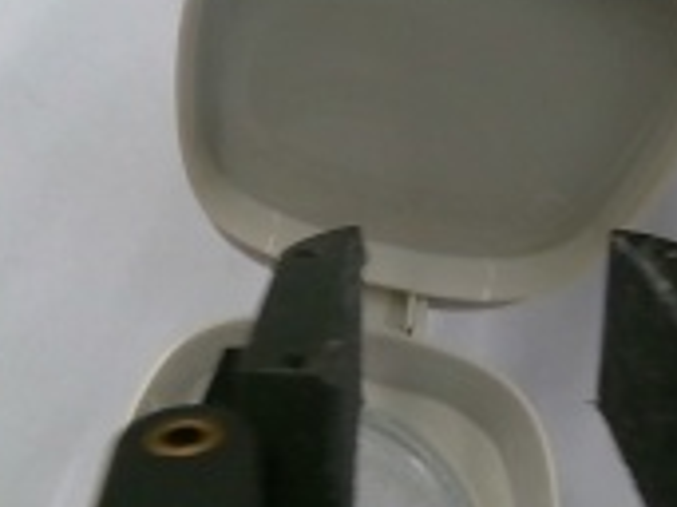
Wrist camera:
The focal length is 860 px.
Input: Between the spot at pixel x=53, y=390 and the lid @ x=445, y=73, what's closest to the camera?
Output: The lid @ x=445, y=73
Input: Order the spot at pixel x=405, y=489 and the spot at pixel x=227, y=53 by distance to the camera: which is closest?
Output: The spot at pixel x=227, y=53
Input: hey which is further back, the spot at pixel x=389, y=318 or the spot at pixel x=290, y=29
Output: The spot at pixel x=389, y=318
Input: is the spot at pixel x=176, y=223 nearer to camera compared to the spot at pixel x=203, y=370
Output: No
Input: Can you estimate how far the spot at pixel x=53, y=390 is from the lid @ x=445, y=73? Round it.
Output: 17 centimetres
Input: How far is it from the spot at pixel x=203, y=370 over to the spot at pixel x=290, y=29? Round it.
Output: 6 centimetres
Input: In three-dimensional space, how far apart are the spot at pixel x=176, y=223 and the spot at pixel x=405, y=489? Round it.
Output: 14 centimetres
